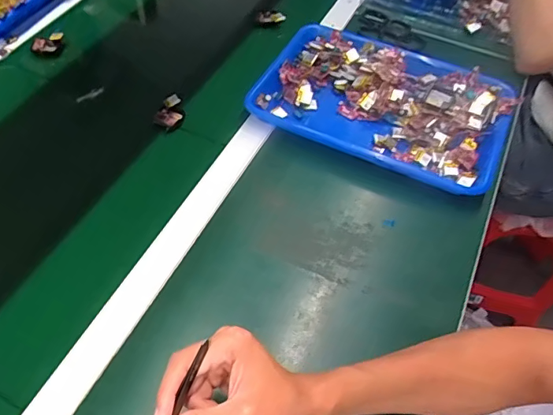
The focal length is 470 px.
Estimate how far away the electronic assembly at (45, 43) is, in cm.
74.3
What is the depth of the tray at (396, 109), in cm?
66.7
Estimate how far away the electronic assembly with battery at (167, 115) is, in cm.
65.6
